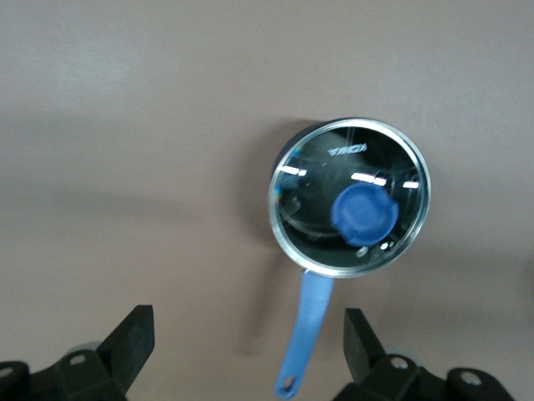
**Question:** Tell me whether the lid at pixel (x=309, y=180) needs to go down or up in the image to reach the handle at pixel (x=304, y=338).
1: up
2: down
**Answer:** 2: down

**Question:** Sideways direction to move the gripper away from the handle at pixel (x=304, y=338)?
1: right
2: left
**Answer:** 2: left

**Question:** Horizontally speaking, would a leftward step take the gripper away from the lid at pixel (x=309, y=180)?
1: Yes
2: No
**Answer:** 1: Yes

